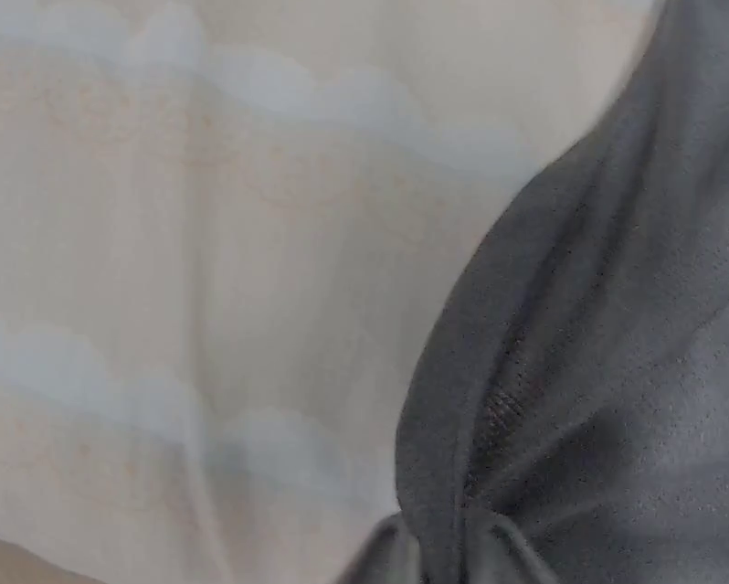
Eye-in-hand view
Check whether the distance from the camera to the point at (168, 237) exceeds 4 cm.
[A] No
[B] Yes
B
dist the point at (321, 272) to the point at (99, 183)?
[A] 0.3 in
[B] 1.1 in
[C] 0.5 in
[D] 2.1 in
D
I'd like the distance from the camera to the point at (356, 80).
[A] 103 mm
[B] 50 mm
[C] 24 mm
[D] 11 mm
A
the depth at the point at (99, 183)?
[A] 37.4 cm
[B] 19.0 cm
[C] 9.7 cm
C
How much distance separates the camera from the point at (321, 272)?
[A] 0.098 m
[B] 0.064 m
A
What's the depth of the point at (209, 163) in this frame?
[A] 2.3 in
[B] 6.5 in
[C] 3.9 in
C
